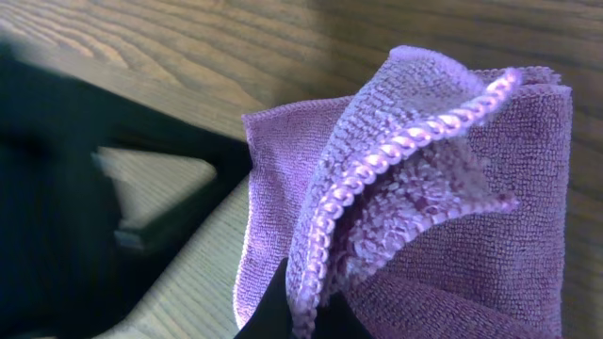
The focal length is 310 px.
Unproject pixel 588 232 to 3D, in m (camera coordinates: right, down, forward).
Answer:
(0.118, 0.026, 0.123)

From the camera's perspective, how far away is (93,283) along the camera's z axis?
0.231ft

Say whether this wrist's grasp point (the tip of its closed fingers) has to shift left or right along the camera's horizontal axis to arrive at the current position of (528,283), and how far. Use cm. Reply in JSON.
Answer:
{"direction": "right", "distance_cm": 9.0}

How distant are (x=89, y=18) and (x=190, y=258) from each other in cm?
26.6

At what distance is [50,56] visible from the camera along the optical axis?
0.34 m

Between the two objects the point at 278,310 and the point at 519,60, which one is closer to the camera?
the point at 278,310

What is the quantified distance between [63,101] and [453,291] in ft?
0.49

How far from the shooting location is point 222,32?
0.726ft

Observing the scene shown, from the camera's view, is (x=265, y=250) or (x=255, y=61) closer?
(x=265, y=250)

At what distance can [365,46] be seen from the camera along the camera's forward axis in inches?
6.77

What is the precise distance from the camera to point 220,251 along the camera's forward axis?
20.8 centimetres

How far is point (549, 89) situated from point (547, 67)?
2.1cm

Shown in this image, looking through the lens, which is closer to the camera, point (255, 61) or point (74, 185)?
point (74, 185)

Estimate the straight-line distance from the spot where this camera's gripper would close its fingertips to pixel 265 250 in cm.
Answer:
7.3

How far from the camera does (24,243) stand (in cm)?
6.1

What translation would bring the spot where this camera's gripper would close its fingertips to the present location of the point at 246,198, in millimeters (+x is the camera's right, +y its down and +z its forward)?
(-34, -15, 107)

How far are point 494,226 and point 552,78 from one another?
66mm

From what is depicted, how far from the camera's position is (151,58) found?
10.06 inches

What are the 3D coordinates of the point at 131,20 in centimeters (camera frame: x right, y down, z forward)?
(-15.1, -13.3, 27.3)

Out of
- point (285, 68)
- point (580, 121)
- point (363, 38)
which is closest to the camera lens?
point (580, 121)

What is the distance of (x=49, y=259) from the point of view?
6.4 cm

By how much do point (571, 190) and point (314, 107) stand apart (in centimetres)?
11.9

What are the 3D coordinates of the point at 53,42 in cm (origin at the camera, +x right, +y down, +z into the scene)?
(-27.1, -13.9, 33.4)

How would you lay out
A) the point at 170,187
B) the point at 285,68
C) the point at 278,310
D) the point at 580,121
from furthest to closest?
the point at 170,187 > the point at 285,68 > the point at 580,121 > the point at 278,310

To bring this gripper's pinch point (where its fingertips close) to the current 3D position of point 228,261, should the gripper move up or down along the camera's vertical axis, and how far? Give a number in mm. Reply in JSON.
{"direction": "down", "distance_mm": 28}

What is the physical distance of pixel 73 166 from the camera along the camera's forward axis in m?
0.07

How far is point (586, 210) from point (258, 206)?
147 mm
